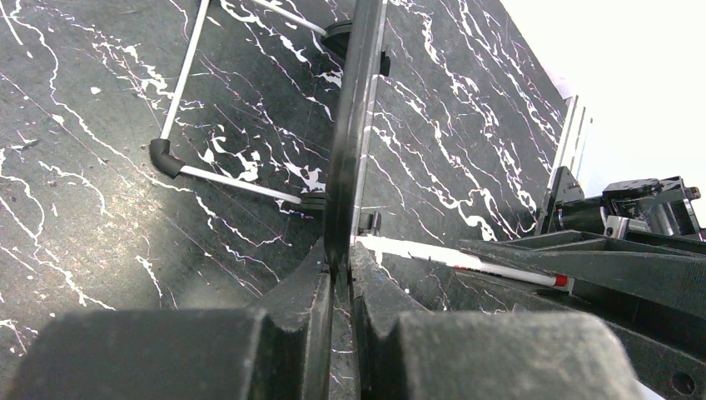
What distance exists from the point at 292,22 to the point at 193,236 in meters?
0.205

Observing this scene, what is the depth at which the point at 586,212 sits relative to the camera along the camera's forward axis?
0.472 meters

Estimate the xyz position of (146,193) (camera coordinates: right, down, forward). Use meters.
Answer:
(-0.121, -0.006, 0.217)

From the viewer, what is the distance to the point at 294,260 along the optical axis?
0.864 feet

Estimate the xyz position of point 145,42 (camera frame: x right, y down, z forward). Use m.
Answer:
(-0.133, -0.107, 0.236)

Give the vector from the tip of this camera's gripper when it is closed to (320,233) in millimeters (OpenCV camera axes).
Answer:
(-18, 6, 132)

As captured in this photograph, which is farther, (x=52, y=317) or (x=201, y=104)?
(x=201, y=104)

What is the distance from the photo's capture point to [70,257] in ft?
0.618

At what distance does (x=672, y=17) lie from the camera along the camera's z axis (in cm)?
51.2

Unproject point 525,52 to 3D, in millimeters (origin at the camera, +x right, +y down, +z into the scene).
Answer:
(294, -247, 584)

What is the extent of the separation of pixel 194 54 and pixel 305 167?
11.3 cm

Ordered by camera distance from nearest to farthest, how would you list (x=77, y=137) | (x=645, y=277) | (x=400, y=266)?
(x=645, y=277), (x=77, y=137), (x=400, y=266)

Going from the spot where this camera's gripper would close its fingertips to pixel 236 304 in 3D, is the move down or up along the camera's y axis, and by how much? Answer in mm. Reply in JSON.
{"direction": "down", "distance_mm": 48}

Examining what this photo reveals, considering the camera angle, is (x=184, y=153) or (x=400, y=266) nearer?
(x=184, y=153)

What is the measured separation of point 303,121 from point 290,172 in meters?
0.048

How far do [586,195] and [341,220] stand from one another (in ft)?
2.098

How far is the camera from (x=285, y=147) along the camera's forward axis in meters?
0.280

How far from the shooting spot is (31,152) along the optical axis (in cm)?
18.9

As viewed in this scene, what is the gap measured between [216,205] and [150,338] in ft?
0.719

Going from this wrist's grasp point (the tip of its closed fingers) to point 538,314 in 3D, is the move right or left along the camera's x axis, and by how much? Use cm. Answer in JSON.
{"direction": "right", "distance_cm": 2.0}

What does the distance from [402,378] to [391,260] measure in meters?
0.287

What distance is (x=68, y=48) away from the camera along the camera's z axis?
0.686 ft

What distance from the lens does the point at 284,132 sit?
283 mm

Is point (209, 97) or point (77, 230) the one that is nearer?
point (77, 230)

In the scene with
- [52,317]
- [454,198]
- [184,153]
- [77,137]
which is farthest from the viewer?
[454,198]

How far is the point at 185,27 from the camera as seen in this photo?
25.4 cm

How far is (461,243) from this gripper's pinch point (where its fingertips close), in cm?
10.1
